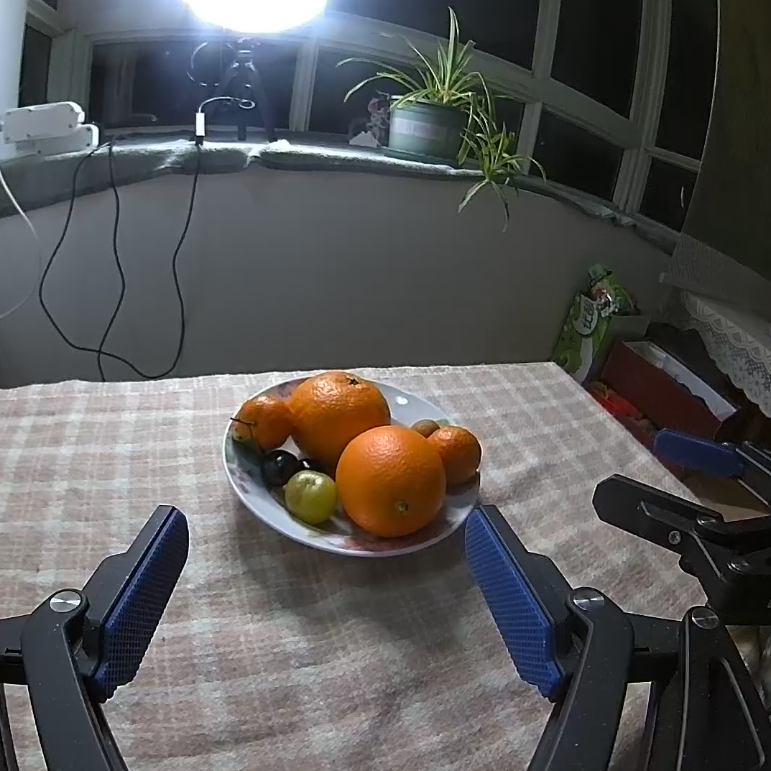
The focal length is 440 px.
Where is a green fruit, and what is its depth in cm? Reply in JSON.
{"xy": [310, 497], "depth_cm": 25.7}
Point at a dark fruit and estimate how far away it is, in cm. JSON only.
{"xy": [279, 468], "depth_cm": 28.0}
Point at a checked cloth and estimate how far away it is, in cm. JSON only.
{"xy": [11, 490], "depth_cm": 25.8}
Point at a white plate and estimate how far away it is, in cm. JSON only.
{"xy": [264, 516], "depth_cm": 24.3}
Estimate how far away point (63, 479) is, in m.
0.278
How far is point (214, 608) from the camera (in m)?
0.222
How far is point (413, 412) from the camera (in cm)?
35.7
